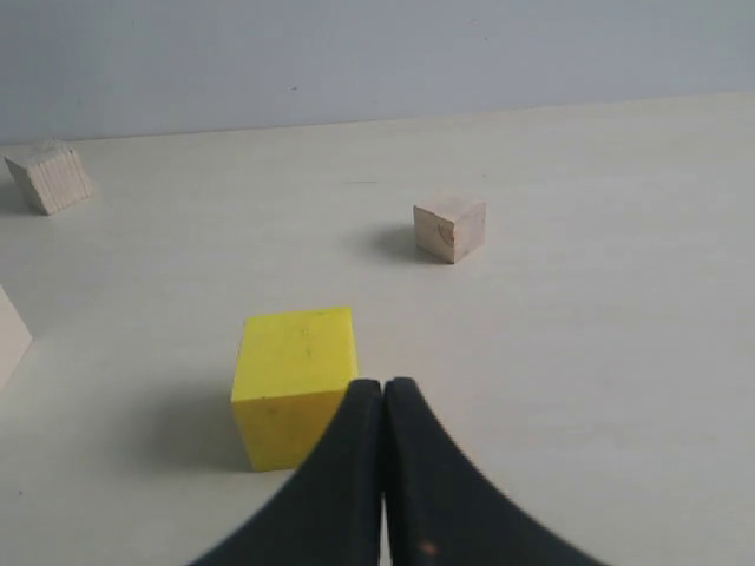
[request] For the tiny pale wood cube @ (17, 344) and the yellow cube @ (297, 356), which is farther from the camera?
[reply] the tiny pale wood cube
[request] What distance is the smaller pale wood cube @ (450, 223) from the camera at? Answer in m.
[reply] roughly 0.423 m
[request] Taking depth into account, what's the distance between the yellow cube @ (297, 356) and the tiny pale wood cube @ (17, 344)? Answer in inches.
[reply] roughly 9.1 in
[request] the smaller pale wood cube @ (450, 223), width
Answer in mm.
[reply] roughly 54 mm
